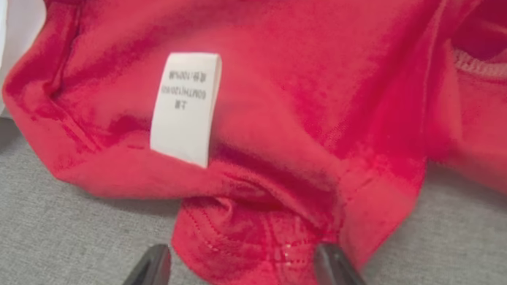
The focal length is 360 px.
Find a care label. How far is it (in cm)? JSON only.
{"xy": [186, 108], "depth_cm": 10.7}
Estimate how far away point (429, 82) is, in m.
0.106
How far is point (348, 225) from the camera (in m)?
0.095
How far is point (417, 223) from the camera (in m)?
0.106
